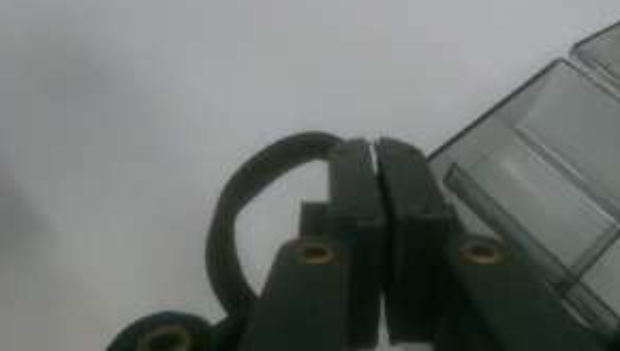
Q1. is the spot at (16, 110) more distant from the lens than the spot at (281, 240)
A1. Yes

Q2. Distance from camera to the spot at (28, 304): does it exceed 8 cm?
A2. Yes

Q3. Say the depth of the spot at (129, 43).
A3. Roughly 25.4 cm

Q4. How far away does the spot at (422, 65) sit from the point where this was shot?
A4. Roughly 24.3 cm

